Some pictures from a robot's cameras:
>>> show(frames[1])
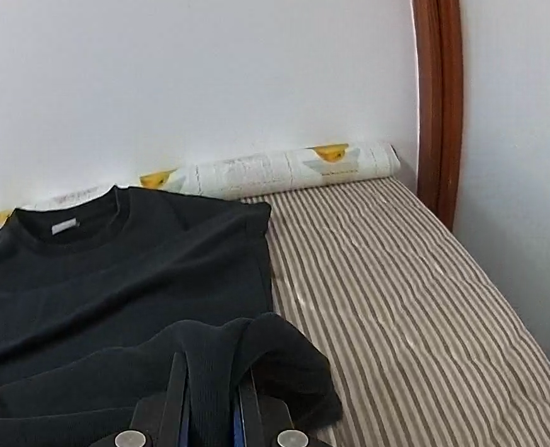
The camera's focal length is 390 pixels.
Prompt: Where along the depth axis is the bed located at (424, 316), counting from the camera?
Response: 0.293 m.

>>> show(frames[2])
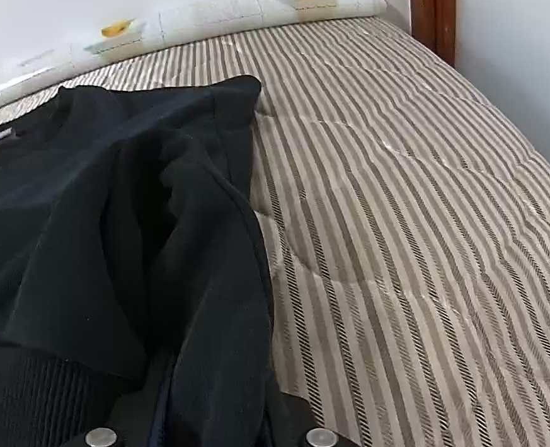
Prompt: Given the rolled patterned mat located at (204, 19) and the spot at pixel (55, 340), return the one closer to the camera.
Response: The spot at pixel (55, 340).

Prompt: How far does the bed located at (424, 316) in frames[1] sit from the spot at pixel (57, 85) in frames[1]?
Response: 0.480 m.

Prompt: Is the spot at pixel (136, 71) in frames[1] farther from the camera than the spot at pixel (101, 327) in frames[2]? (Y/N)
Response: Y.

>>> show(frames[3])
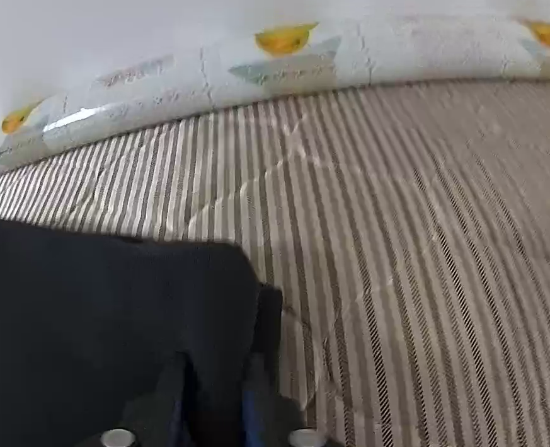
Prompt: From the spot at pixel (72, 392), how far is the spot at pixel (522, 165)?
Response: 0.307 m.

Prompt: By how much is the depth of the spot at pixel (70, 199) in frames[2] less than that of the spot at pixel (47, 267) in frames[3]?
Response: 0.055 m.

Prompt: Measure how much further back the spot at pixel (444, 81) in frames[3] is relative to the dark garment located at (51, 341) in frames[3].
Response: 0.144 m.

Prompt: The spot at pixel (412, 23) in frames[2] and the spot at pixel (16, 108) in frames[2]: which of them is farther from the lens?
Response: The spot at pixel (412, 23) in frames[2].

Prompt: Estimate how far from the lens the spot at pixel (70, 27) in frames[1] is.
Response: 0.384 m.

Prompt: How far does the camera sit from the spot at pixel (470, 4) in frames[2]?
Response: 0.419 m.

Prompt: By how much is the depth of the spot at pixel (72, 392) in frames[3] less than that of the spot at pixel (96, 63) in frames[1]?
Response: 0.288 m.

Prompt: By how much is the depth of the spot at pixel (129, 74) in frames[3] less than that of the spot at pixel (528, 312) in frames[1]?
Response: 0.168 m.

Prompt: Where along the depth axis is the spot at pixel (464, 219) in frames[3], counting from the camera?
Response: 0.220 m.

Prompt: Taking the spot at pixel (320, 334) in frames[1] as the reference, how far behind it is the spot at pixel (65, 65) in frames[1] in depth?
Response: 0.122 m.

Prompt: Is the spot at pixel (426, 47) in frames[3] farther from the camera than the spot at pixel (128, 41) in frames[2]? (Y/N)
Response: N.

